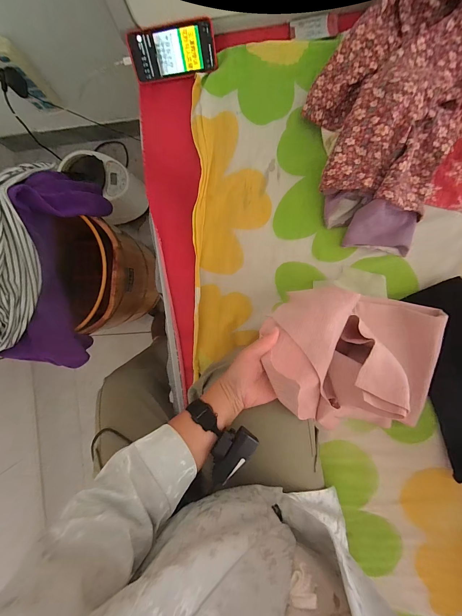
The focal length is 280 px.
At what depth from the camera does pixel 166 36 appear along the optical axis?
0.49m

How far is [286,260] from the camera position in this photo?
53.4 cm

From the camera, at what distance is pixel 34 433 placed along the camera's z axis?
1150 mm

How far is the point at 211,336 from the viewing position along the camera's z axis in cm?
55.5

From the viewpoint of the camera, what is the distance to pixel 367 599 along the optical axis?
0.22 meters

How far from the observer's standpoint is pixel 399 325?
1.554 ft

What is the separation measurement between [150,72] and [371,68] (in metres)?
0.39

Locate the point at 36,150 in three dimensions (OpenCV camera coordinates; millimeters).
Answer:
(-738, -596, 1062)

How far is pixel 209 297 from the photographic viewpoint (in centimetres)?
54.8

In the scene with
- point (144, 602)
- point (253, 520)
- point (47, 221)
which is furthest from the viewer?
point (47, 221)

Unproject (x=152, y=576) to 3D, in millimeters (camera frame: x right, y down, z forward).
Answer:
(-52, 178, 186)

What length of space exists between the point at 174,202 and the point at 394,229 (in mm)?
400

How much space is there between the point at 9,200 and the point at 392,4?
0.72m

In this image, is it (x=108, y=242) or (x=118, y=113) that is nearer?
(x=108, y=242)

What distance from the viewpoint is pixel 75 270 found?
807 millimetres

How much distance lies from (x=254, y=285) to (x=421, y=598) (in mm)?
701

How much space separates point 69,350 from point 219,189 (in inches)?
19.09

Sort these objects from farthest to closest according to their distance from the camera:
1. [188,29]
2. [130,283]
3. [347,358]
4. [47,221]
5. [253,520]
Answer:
1. [130,283]
2. [47,221]
3. [188,29]
4. [347,358]
5. [253,520]

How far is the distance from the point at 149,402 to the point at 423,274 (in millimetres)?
581

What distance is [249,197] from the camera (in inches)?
20.79

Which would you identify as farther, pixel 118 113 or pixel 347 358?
pixel 118 113

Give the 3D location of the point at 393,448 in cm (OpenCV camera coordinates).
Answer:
(30.9, 26.8, 53.3)

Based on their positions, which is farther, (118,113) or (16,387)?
(16,387)
